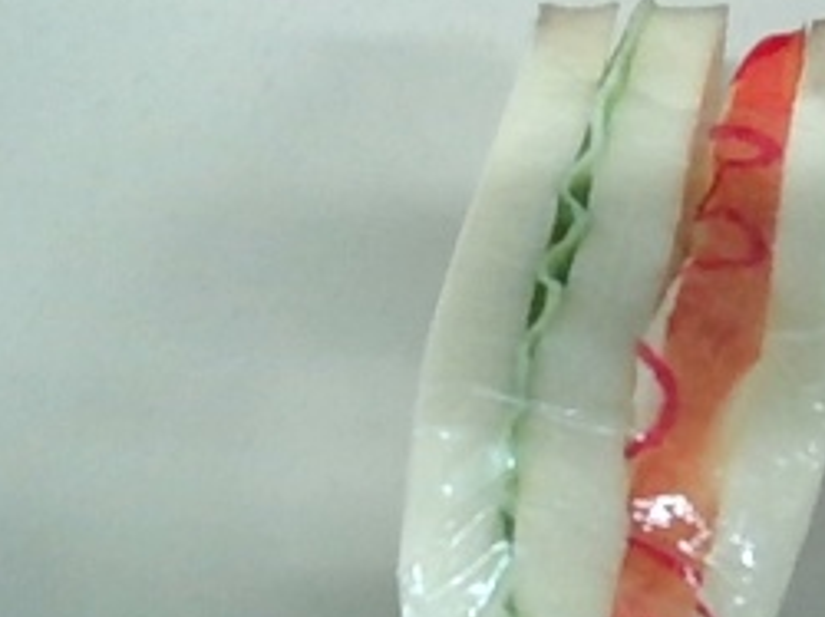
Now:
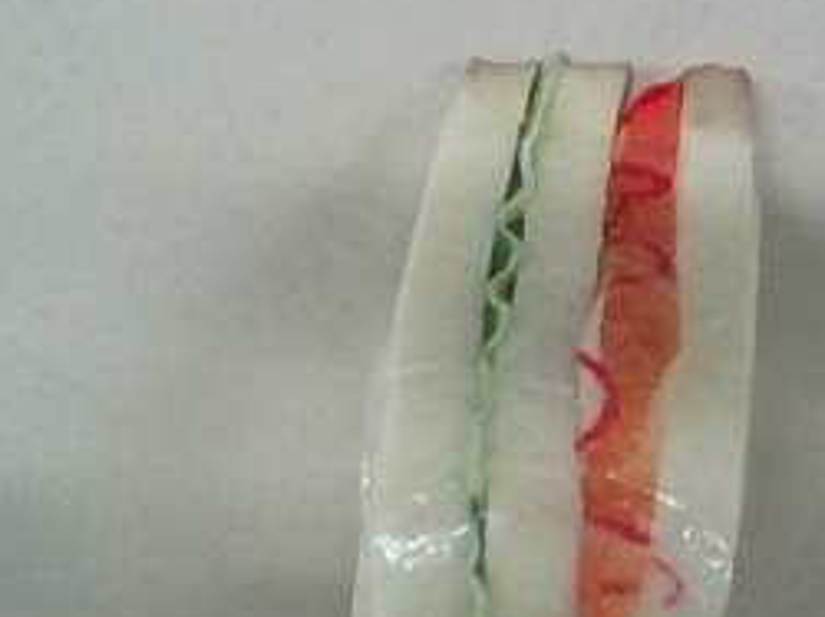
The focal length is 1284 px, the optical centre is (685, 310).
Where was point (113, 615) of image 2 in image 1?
[310, 589]
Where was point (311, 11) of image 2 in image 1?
[483, 18]
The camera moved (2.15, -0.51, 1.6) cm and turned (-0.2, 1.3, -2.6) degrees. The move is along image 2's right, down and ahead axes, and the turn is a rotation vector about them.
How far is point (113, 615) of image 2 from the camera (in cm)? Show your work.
Same point in image 1: (310, 589)
Lens distortion: small
Without the rotation = (310, 589) rotated by (0.2, -1.3, 2.6) degrees = (266, 568)
Shift in x = 266 - 113 = 153 px
Pixels from centre = 266 - 685 = -419 px
Depth = (focal length * move right - pixels from centre * move ahead) / shift = (1284 * 2.15 - (-419) * 1.6) / 153 = (2760.6 - (-670.4)) / 153 = 3431 / 153 = 22.4 cm
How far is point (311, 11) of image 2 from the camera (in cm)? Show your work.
Same point in image 1: (483, 18)
Lens distortion: small
Without the rotation = (483, 18) rotated by (0.2, -1.3, 2.6) degrees = (467, 3)
Shift in x = 467 - 311 = 156 px
Pixels from centre = 467 - 685 = -218 px
Depth = (focal length * move right - pixels from centre * move ahead) / shift = (1284 * 2.15 - (-218) * 1.6) / 156 = (2760.6 - (-348.8)) / 156 = 3109.4 / 156 = 19.9 cm
